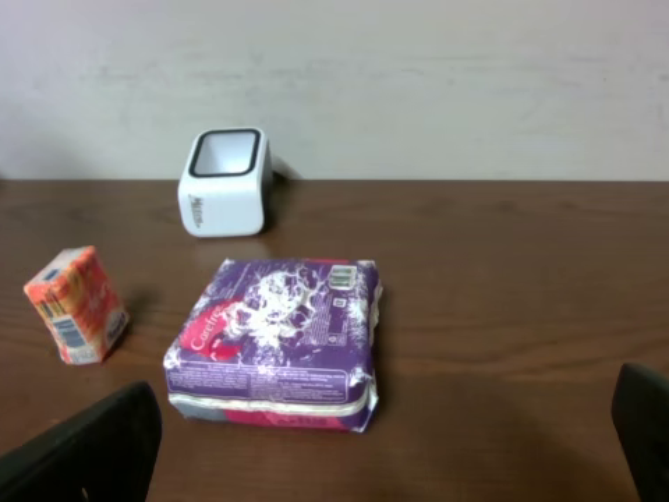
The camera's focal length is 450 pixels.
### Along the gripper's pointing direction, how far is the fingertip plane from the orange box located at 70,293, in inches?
Looks like 7.6in.

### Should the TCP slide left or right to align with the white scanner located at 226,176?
Left.

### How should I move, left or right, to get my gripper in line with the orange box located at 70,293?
Going by the photo, left.

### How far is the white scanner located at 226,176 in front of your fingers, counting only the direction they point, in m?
0.381m forward.

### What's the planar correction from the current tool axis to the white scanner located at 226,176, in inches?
The gripper should go 6.1in left and 2.1in down.

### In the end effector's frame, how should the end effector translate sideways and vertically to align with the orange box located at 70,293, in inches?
It's 8.2in left and 3.3in down.

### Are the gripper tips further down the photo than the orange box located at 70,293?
Yes.

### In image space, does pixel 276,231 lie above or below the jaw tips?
In the picture, pixel 276,231 is above the jaw tips.

